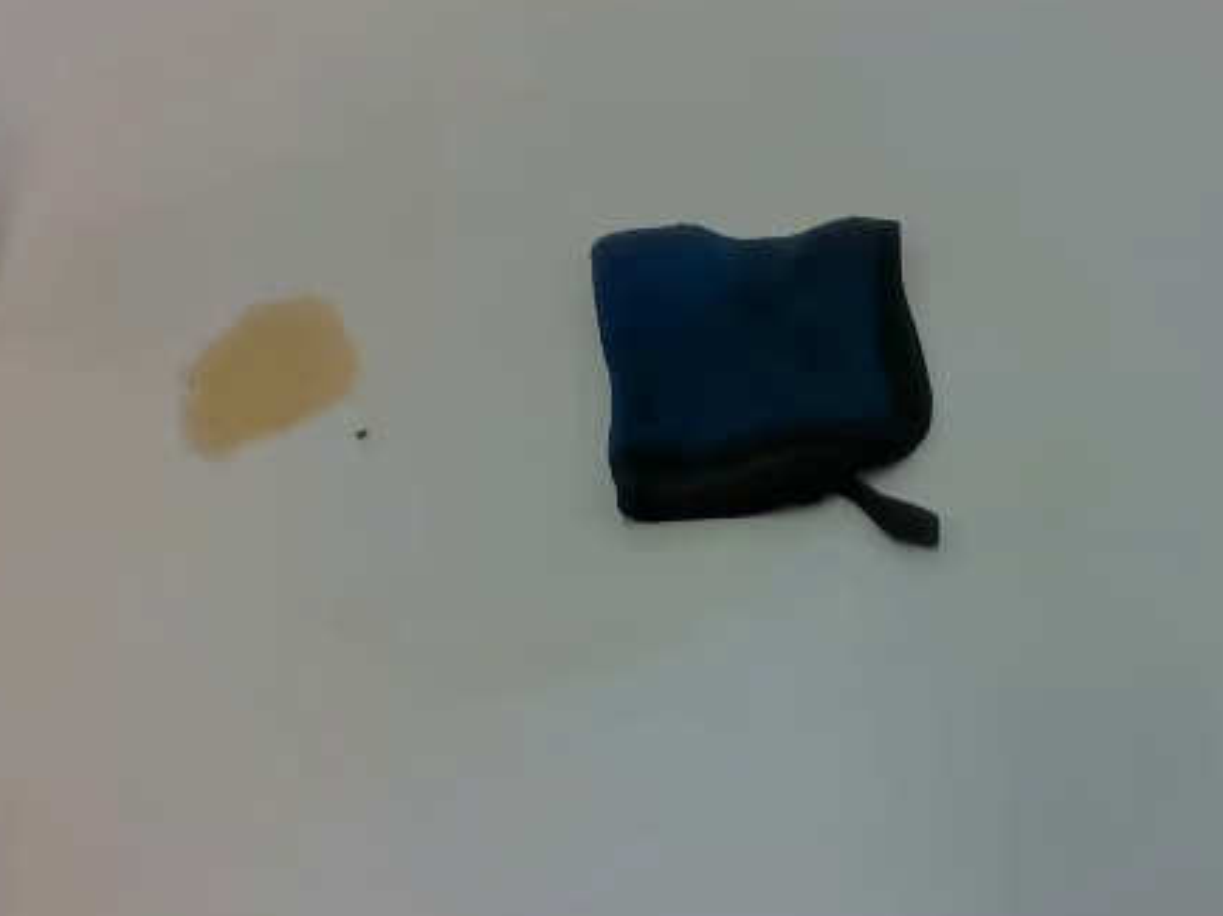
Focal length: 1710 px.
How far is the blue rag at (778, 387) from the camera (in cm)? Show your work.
Actual size ≈ 10.6 cm
Edges: (611, 398), (929, 378)
Apparent size = sqrt((929 - 611)^2 + (398 - 378)^2) = 319 px
Depth = focal length * actual size / apparent size = 1710 * 10.6 / 319 = 56.8 cm
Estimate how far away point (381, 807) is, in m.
0.51
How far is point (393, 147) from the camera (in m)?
0.66
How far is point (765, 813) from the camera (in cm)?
49.9
